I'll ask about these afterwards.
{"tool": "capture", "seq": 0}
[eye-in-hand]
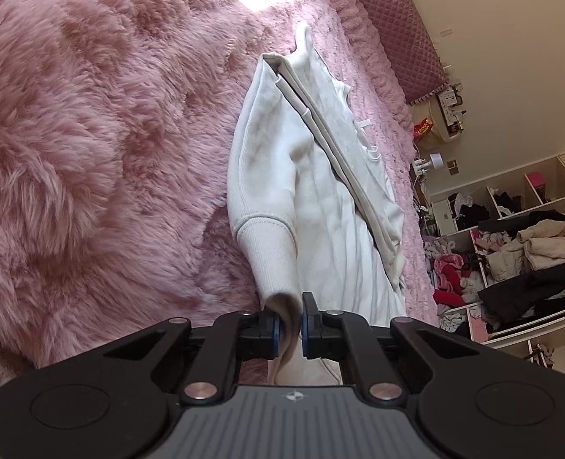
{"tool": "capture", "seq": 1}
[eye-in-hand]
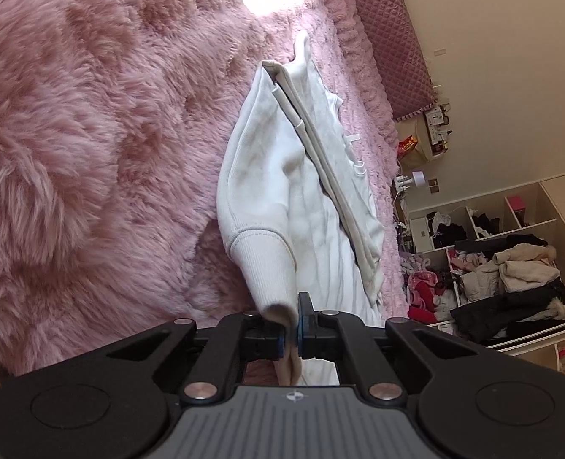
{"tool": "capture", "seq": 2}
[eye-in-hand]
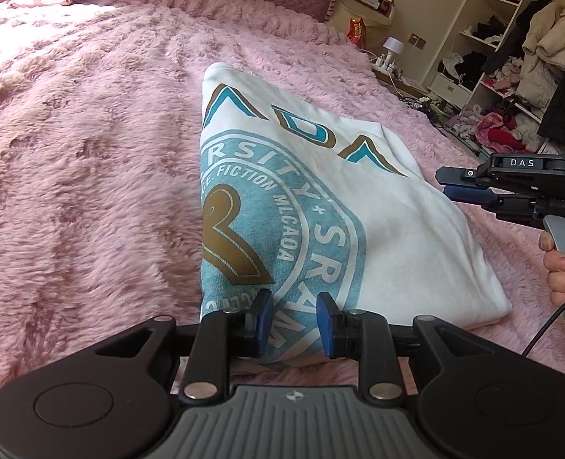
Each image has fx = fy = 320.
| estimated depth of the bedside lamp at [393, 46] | 131 centimetres |
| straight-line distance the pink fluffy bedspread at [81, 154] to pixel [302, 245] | 18 centimetres |
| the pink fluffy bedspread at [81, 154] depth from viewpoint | 20 centimetres |
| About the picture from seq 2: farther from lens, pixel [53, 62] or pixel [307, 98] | Pixel [307, 98] |
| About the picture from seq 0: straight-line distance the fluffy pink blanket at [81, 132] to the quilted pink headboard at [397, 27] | 219 centimetres |
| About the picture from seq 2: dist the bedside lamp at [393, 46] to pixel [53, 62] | 150 centimetres |
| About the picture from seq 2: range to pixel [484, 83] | 189 centimetres |
